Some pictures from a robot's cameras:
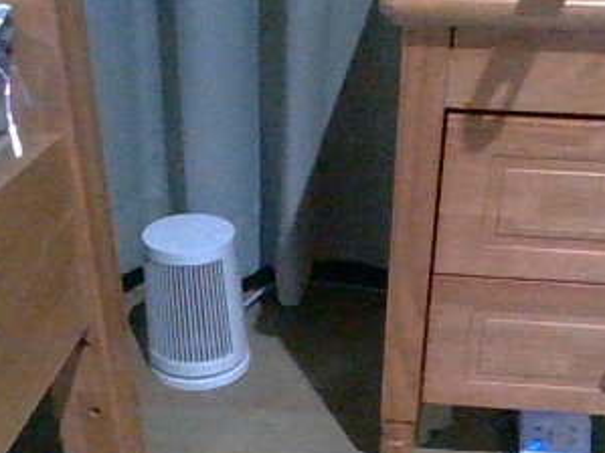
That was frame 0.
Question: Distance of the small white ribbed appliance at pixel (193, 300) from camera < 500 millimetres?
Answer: no

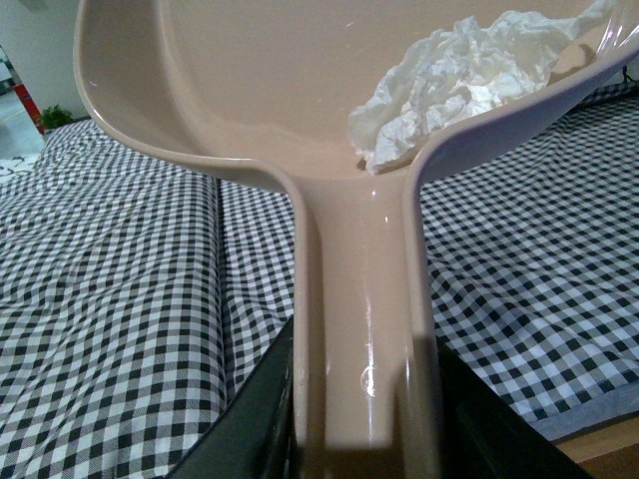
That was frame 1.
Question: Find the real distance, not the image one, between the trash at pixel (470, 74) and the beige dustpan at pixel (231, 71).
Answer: roughly 121 millimetres

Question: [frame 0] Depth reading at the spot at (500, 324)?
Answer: roughly 759 millimetres

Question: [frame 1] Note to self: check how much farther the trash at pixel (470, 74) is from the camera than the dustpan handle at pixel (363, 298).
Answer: roughly 36 millimetres

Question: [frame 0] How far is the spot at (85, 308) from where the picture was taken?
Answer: roughly 677 millimetres

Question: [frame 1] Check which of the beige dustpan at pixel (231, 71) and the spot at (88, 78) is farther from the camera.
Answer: the beige dustpan at pixel (231, 71)

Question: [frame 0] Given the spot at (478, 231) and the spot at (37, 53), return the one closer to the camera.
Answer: the spot at (37, 53)

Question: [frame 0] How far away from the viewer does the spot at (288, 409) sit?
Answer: roughly 982 millimetres

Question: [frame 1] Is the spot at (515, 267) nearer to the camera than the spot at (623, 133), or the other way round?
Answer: the spot at (515, 267)

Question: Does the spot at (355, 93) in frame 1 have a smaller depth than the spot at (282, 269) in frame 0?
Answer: yes

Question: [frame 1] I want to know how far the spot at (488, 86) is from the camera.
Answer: roughly 121 millimetres

